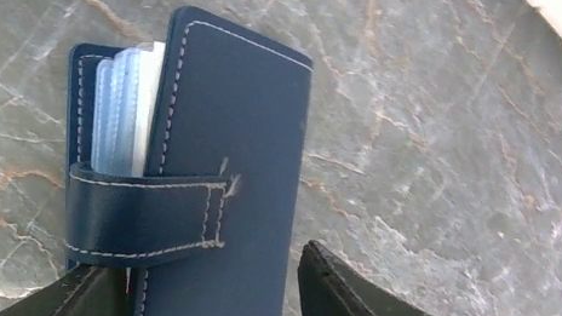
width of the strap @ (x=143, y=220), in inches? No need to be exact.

1 in

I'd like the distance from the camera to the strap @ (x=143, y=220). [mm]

128 mm

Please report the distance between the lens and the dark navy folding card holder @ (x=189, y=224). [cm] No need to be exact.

14 cm

